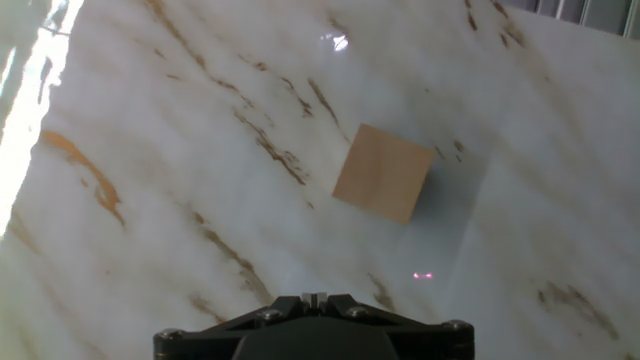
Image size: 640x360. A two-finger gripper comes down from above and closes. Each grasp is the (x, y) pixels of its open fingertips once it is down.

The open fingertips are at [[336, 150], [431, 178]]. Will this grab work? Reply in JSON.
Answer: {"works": true}

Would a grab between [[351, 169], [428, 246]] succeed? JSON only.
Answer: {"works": false, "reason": "finger_hits_object"}

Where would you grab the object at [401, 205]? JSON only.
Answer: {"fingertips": [[332, 157], [426, 194]]}

